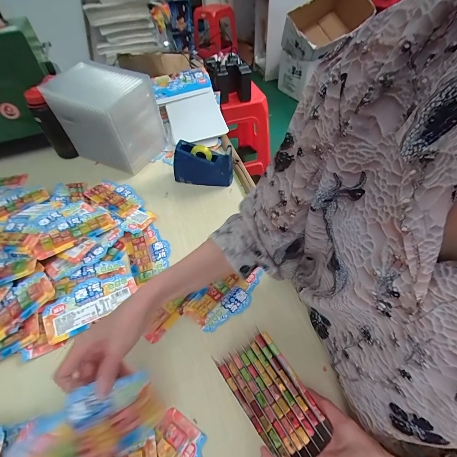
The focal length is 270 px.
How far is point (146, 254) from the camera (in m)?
0.51
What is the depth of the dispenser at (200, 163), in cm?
62.2
